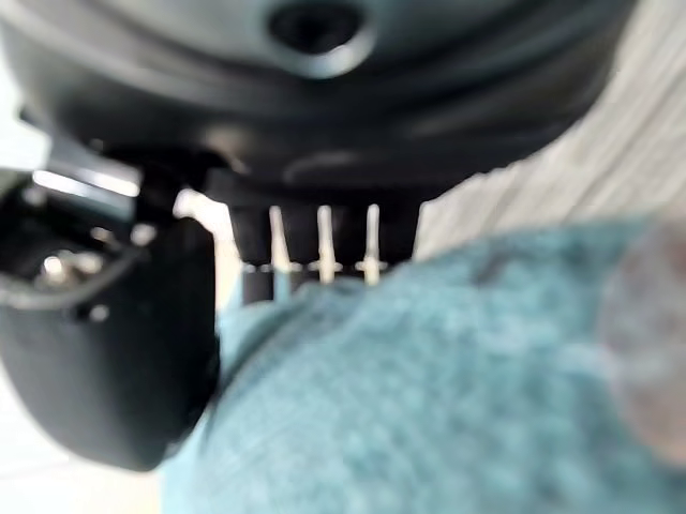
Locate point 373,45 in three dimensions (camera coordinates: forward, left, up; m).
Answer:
(0.043, -0.004, 0.030)

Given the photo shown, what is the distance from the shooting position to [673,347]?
0.06 meters

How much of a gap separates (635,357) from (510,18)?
0.06m

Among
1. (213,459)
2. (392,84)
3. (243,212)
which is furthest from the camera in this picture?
(243,212)

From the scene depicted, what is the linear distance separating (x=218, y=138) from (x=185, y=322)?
40 millimetres

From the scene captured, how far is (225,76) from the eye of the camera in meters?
0.04

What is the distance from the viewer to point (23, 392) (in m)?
0.06

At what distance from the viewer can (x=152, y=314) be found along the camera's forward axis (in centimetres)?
6.2

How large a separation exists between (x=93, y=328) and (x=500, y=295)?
0.07 metres

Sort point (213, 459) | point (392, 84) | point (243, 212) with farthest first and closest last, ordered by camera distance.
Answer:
1. point (243, 212)
2. point (213, 459)
3. point (392, 84)

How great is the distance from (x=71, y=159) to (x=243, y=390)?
5.7cm

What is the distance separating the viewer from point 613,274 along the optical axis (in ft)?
0.23

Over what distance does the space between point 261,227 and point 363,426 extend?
84 millimetres

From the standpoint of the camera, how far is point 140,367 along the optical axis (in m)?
0.07

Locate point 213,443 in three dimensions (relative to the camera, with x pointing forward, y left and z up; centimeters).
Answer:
(7.1, 2.8, -3.9)

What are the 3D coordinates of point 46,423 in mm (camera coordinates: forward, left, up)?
(68, 62, -33)

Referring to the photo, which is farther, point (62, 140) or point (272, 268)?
point (272, 268)

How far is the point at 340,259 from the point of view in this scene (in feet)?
0.43

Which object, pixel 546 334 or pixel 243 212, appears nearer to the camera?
pixel 546 334

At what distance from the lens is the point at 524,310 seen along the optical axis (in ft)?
0.21

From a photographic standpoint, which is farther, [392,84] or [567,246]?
[567,246]

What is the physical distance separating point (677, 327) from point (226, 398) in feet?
0.33

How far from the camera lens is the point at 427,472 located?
0.05 m
